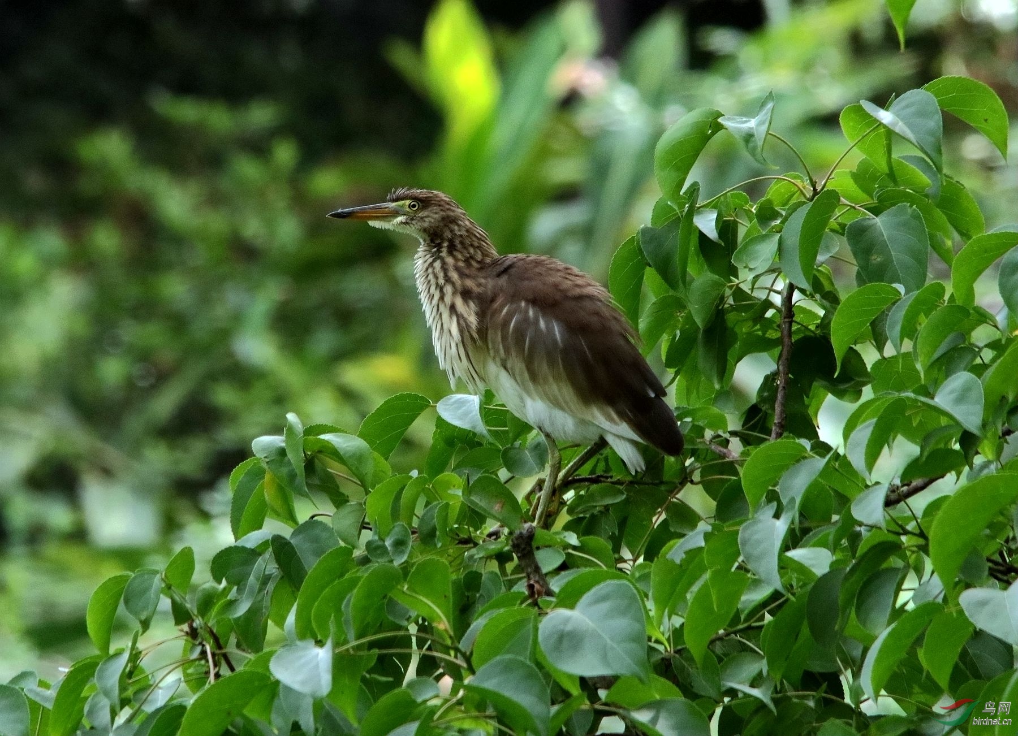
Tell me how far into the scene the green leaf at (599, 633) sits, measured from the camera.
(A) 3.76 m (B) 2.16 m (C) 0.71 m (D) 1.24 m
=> (D) 1.24 m
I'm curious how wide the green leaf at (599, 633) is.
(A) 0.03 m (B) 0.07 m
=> (B) 0.07 m
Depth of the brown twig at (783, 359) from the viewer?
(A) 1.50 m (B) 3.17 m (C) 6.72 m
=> (A) 1.50 m
